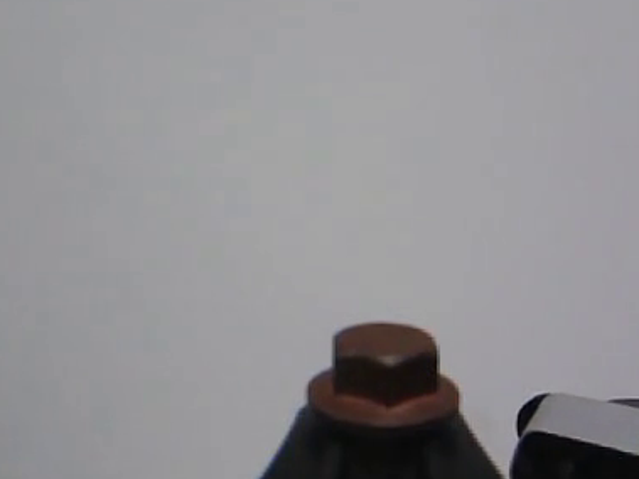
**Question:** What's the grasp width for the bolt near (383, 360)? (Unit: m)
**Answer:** 0.013

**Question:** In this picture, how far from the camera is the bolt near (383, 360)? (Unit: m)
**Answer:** 0.102

